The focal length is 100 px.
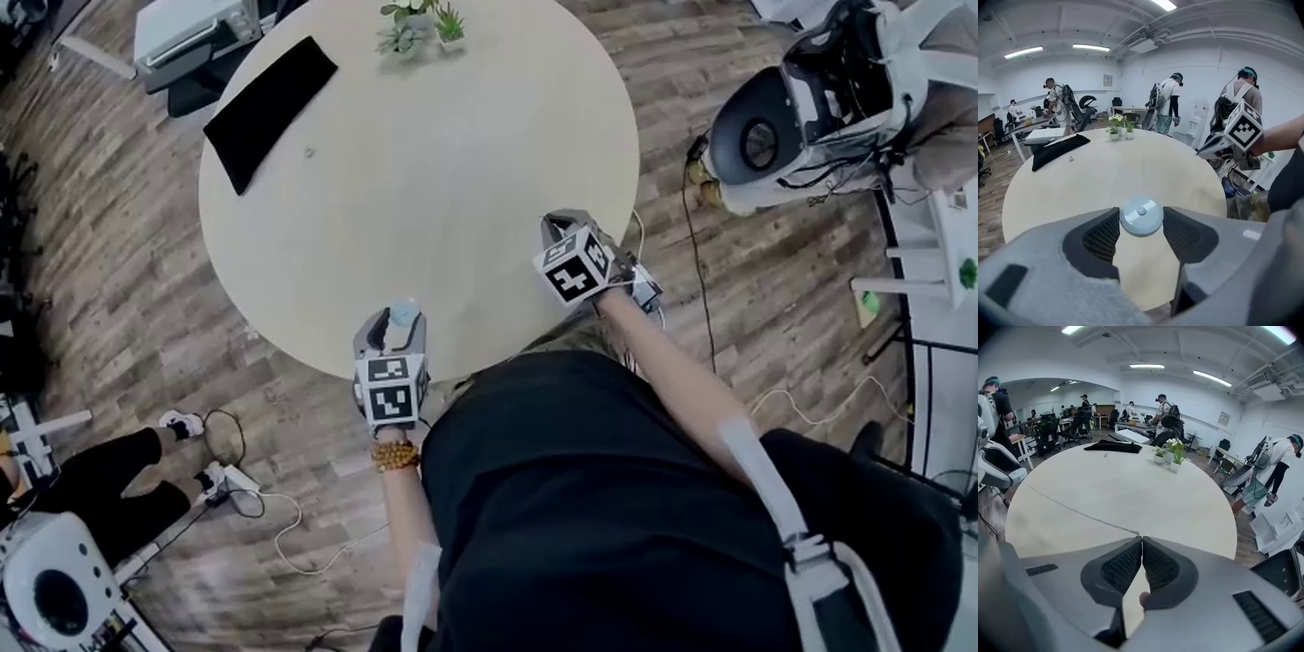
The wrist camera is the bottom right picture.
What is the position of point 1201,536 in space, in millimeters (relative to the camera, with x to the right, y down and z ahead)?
(165, 129, 221)

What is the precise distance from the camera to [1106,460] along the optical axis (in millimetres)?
472

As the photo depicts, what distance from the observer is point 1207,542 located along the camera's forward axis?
208 millimetres

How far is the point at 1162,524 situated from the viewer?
240 mm

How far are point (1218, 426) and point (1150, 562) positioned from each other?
5411 mm

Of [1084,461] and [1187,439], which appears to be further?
[1187,439]

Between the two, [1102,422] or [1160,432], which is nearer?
[1160,432]

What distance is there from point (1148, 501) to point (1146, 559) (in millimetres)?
208

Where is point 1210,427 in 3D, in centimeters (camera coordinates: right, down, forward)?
(306.9, -279.4, 332.2)

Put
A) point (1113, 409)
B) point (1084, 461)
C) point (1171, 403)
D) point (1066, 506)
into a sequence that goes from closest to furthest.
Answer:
point (1066, 506)
point (1084, 461)
point (1171, 403)
point (1113, 409)

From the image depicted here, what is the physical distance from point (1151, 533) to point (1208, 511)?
0.234 meters

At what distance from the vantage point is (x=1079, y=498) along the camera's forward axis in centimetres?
26.4

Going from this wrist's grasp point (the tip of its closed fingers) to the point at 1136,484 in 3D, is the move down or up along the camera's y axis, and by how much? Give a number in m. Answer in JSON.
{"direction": "up", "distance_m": 0.070}

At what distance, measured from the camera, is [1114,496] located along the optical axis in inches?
11.44

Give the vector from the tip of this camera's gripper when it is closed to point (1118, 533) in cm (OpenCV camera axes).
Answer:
(-4.5, 4.6, 10.0)

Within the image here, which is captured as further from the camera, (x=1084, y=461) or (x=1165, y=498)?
(x=1084, y=461)

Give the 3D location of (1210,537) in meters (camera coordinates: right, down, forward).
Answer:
(0.193, 0.137, 0.218)

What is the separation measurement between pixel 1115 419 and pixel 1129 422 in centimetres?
318.0

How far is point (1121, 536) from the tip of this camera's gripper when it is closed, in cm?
11.4

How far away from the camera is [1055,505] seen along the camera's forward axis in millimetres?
228

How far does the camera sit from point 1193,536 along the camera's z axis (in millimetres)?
220

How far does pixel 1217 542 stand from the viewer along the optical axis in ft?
0.682

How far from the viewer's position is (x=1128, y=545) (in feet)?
0.279

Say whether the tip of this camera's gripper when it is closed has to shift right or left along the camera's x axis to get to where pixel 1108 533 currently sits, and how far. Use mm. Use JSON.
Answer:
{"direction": "left", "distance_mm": 69}

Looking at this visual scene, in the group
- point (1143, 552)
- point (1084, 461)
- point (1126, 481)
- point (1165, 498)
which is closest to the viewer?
point (1143, 552)

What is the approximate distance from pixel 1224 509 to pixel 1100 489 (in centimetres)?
48.2
